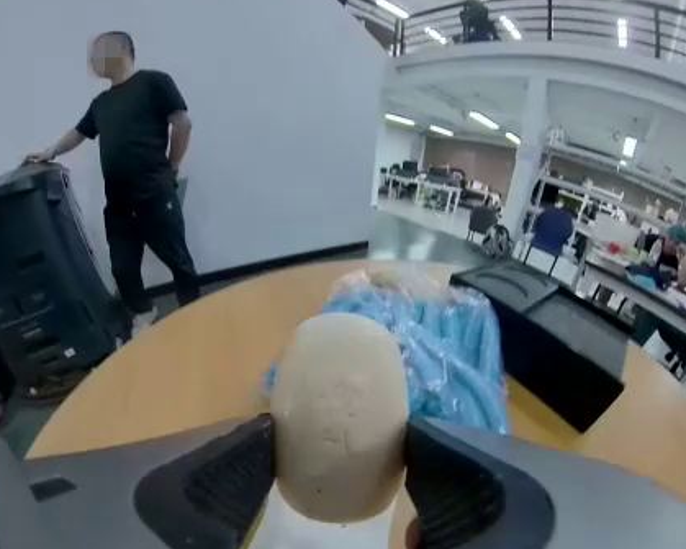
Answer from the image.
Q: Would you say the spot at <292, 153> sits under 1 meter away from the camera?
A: No
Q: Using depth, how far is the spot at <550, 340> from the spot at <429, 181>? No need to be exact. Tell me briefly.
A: The distance is about 6.8 meters.
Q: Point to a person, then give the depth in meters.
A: <138, 154>, 0.8 meters
